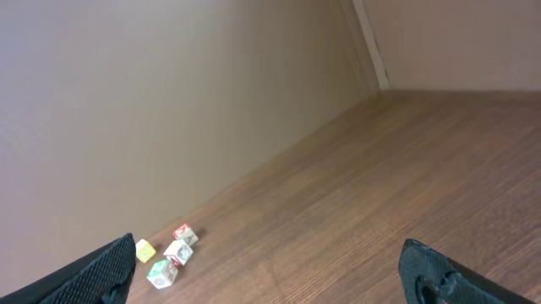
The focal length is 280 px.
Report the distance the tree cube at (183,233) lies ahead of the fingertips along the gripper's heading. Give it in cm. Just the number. 31.0
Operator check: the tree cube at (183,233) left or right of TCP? left
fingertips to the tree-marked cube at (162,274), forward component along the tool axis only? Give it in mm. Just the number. 229
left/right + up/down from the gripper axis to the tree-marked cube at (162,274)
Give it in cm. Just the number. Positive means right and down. [-16.3, 27.6]
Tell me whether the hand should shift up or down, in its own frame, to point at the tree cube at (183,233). down
